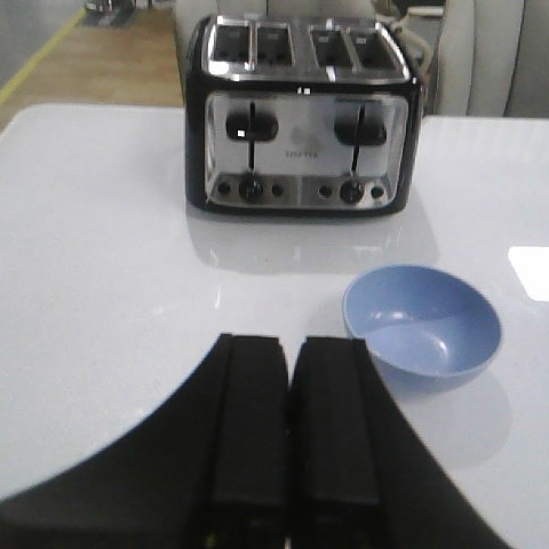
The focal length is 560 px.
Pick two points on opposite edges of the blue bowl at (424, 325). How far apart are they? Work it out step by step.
Real size ≈ 13.3 cm
Edges: (344, 298), (499, 343)
Apparent size = sqrt((499 - 344)^2 + (343 - 298)^2) = 161 px
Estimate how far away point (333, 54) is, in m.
0.673
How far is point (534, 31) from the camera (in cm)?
133.2
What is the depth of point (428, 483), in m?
0.074
